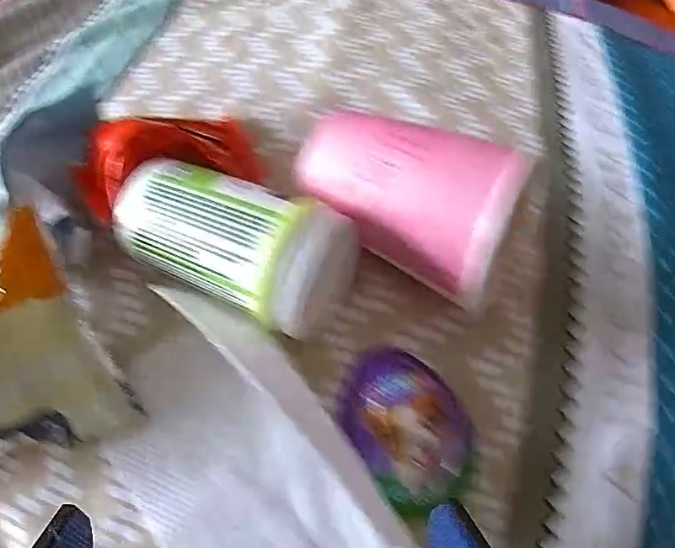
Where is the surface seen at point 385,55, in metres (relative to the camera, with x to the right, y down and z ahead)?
(0.036, -0.150, 0.331)

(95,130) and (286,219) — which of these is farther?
(95,130)

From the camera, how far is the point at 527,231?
0.25 meters

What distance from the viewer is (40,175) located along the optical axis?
0.22 meters

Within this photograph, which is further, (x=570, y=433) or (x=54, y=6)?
(x=54, y=6)

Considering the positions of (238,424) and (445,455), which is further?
(238,424)

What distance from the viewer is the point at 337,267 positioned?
0.20 m

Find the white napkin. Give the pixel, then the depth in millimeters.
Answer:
(259, 473), 188 millimeters

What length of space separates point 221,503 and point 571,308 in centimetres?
18.0

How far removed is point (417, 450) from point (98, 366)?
134mm

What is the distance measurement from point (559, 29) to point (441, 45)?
0.394 feet

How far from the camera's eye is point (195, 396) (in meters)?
0.20

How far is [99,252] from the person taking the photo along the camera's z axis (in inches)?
9.67

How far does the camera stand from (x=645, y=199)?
266 millimetres

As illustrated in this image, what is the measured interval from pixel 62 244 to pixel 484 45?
1.013ft

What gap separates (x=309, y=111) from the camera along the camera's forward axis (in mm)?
298

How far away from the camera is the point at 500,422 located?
0.20 meters

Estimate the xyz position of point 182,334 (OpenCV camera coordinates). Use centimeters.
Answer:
(-6.8, 2.6, 22.0)
